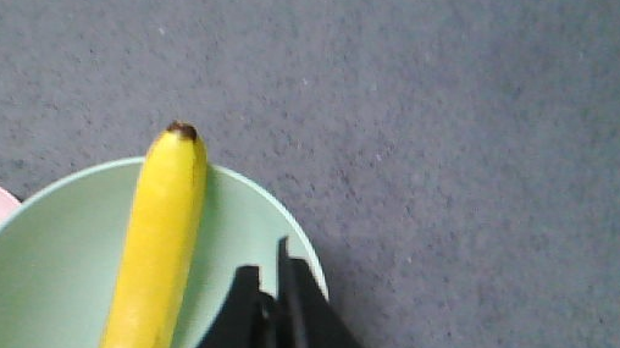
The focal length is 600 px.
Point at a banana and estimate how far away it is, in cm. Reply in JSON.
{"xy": [166, 206], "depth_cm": 32.5}
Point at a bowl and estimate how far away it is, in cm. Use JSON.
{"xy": [20, 329], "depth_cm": 35.1}
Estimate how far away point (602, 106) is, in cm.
49.3
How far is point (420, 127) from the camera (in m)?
0.49
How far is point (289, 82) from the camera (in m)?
0.53
